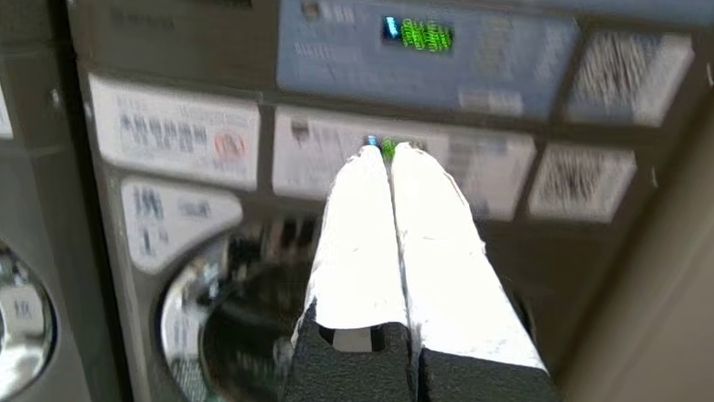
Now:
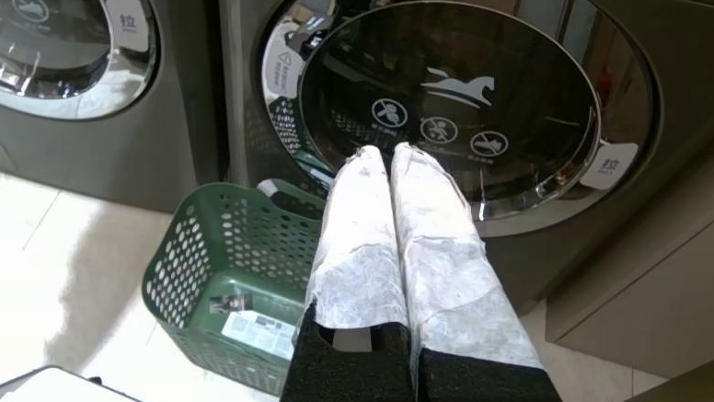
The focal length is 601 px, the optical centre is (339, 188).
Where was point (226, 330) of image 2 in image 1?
out of view
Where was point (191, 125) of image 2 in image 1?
[94, 394]
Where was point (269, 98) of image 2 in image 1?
[170, 356]
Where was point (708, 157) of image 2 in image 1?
[581, 341]
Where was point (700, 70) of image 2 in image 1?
[547, 276]
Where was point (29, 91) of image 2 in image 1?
out of view
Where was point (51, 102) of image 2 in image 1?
out of view
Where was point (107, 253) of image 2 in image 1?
out of view
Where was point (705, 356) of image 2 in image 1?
out of view
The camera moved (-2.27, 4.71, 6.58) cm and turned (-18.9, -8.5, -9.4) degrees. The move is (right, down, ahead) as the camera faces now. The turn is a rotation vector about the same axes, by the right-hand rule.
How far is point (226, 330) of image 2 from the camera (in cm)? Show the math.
In image 1: out of view, so can't triangulate
Depth ≈ 117.2 cm
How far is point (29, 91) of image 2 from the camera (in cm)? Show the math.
In image 1: out of view, so can't triangulate
Depth ≈ 101.0 cm
